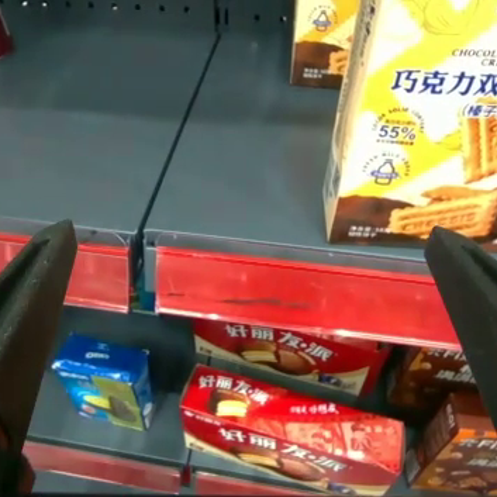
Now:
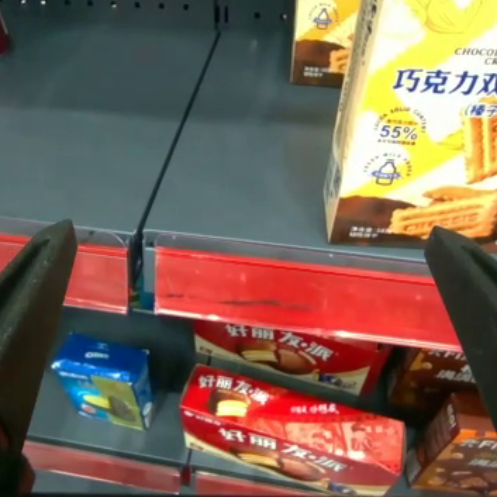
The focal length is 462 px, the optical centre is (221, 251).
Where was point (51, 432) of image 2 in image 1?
[51, 433]
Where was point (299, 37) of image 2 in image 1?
[298, 38]
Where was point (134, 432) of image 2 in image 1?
[134, 433]
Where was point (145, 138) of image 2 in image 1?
[146, 139]
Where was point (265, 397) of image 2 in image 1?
[264, 397]
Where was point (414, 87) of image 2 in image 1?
[412, 88]
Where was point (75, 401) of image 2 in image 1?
[75, 402]
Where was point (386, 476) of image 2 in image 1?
[385, 476]
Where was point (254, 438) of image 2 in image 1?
[253, 438]
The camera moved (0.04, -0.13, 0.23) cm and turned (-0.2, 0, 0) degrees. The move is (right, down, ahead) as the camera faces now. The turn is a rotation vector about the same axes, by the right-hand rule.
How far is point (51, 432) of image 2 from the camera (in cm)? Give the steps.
Match in image 1: (51, 433)
Lens distortion: small
Without the rotation = (51, 433) rotated by (0.2, 0, 0) degrees = (51, 431)
Shift in y = 431 − 432 = -1 px, too small to triangulate
Estimated depth ≈ 61.2 cm
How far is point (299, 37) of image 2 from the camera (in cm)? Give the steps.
Match in image 1: (298, 38)
Lens distortion: small
Without the rotation = (298, 38) rotated by (0.2, 0, 0) degrees = (298, 36)
Shift in x = 298 − 299 = -1 px, too small to triangulate
Estimated depth ≈ 34.8 cm
